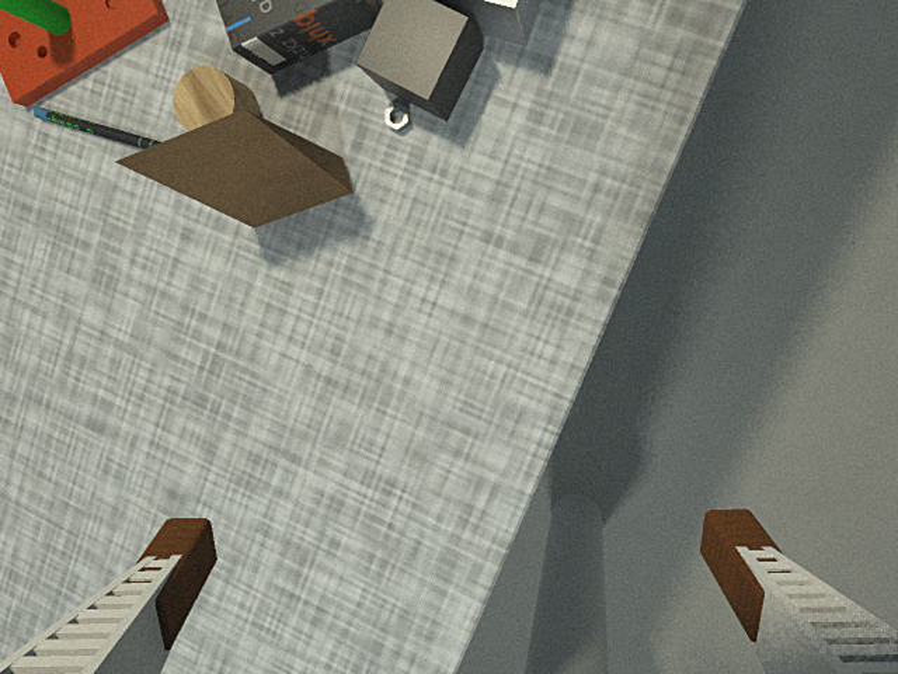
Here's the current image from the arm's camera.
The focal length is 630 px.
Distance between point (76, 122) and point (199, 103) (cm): 10.3 cm
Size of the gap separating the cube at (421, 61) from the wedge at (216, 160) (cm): 4.5 cm
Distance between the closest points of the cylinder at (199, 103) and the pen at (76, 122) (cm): 1.8 cm
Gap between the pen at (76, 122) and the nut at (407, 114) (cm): 12.9 cm
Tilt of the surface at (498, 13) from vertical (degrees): 0°
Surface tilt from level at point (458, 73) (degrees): 90°
